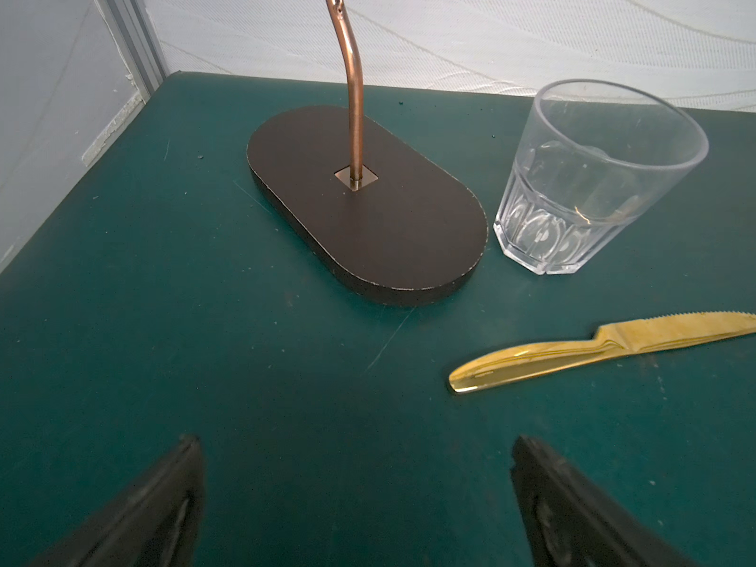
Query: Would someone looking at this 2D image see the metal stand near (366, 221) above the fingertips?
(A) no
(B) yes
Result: B
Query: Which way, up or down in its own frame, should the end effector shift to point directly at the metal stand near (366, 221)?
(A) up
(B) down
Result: A
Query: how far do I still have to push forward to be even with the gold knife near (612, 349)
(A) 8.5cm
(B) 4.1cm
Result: A
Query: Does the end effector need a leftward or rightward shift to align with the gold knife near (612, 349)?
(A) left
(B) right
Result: B
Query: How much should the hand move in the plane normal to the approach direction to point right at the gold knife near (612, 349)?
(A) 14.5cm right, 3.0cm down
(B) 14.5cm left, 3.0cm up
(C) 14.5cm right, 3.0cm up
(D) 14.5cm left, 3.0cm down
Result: A
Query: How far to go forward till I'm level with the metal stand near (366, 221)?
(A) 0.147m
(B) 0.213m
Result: A
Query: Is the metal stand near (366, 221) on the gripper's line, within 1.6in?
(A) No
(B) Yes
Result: B
